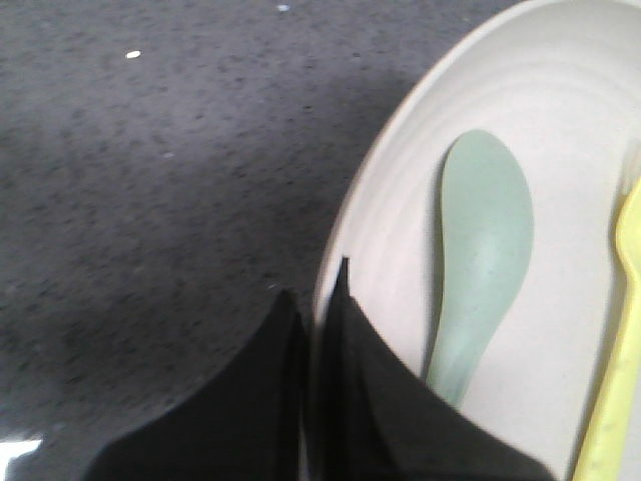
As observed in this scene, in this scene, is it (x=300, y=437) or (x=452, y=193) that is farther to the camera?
(x=452, y=193)

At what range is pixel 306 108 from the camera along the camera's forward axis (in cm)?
26.4

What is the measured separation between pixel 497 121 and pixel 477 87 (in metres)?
0.02

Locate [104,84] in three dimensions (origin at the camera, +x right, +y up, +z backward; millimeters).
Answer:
(-98, 60, -223)

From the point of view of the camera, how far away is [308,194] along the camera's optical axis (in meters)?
0.25

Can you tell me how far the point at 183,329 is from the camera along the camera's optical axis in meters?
0.21

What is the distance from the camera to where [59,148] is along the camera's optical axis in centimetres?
21.0

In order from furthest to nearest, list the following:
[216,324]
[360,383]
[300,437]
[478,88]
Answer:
[216,324]
[478,88]
[300,437]
[360,383]

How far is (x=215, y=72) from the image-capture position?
0.25 meters

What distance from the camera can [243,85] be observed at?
0.824 feet

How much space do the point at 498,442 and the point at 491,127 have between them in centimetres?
13.5

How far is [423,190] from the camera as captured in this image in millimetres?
167

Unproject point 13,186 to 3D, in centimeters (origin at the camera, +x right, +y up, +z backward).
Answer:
(-12.4, 1.3, -20.0)

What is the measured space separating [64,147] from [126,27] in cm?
6.6

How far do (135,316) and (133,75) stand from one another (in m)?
0.11

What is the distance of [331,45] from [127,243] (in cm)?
15.5

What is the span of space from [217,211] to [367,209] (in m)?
0.11

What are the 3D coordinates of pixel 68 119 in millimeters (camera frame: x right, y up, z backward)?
(-109, 43, -214)

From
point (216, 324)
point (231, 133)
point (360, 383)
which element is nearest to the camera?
point (360, 383)

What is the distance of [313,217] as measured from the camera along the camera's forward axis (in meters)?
0.25

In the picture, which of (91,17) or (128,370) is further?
(91,17)

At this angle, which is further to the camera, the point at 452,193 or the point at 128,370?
the point at 128,370

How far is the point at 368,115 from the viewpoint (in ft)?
0.92
